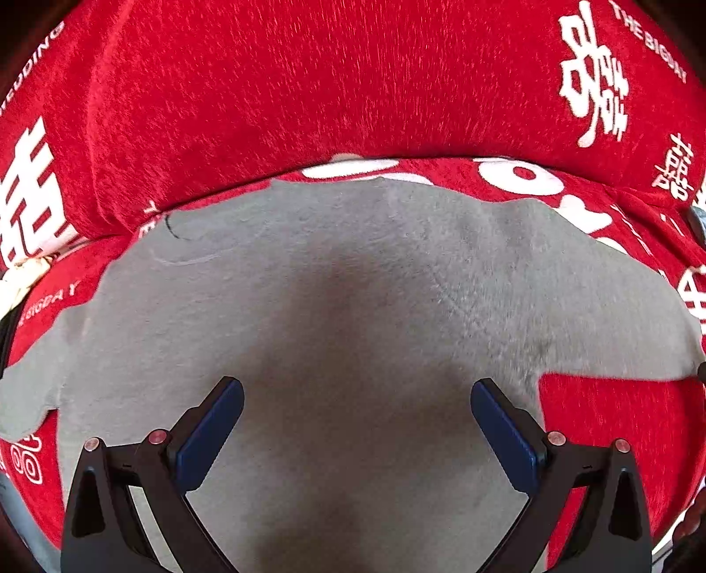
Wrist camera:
how much farther is point (464, 366) compared to point (431, 490)
(in centimeters) A rough figure will do. Leave out the unit.

3

Check the photo: how much farther is point (267, 193) than point (311, 343) in centimeters? A rough figure will do. Leave out the unit.

8

I want to know how far point (462, 444) is from the camera. (in centimeters) A rough figure will do. Leave out the unit.

10

Please tell me whether point (163, 356) or point (466, 133) is farther from the camera.

point (466, 133)

how far away is point (163, 356) from point (431, 490)
(in centimeters) A rough figure will do. Leave out the unit.

18

How far is it from point (464, 366) over to point (311, 343) in centimeters? A rough figure will do. Leave out the unit.

8

